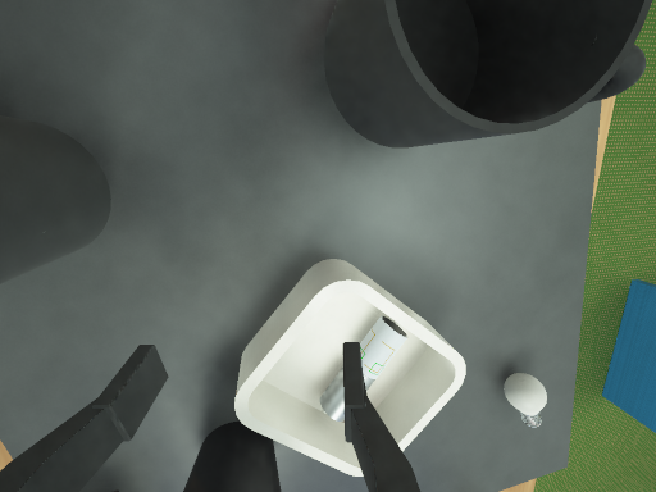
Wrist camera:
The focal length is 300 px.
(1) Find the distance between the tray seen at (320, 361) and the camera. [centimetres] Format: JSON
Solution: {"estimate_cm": 20}
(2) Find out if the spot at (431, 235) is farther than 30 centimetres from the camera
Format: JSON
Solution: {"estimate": false}
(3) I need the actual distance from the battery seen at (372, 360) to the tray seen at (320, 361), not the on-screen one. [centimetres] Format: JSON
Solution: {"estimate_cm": 4}
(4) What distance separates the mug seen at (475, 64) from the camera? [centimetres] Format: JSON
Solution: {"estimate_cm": 17}
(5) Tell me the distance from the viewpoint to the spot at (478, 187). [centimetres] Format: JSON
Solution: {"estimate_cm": 19}
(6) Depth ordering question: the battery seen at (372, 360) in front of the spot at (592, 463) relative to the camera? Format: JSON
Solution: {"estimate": true}
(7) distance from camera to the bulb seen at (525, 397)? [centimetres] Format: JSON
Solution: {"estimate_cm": 22}
